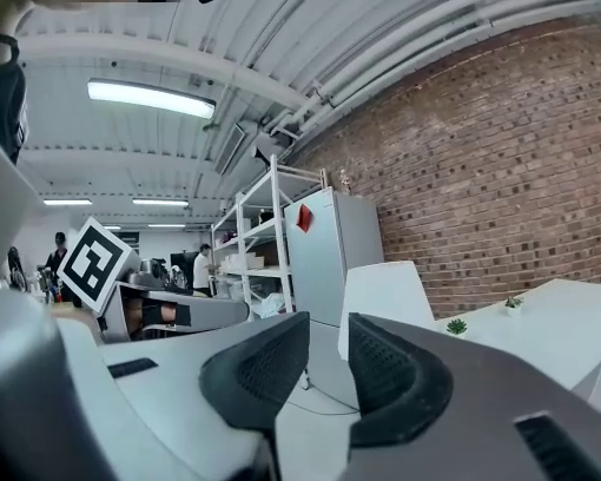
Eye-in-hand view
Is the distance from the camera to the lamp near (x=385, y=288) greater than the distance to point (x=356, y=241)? no
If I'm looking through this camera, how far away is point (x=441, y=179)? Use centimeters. approximately 96.9 cm
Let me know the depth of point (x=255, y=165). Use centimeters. approximately 287.0 cm
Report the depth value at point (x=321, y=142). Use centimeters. approximately 195.8 cm
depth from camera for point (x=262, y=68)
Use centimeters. approximately 136.2 cm
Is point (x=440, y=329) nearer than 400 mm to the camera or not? no
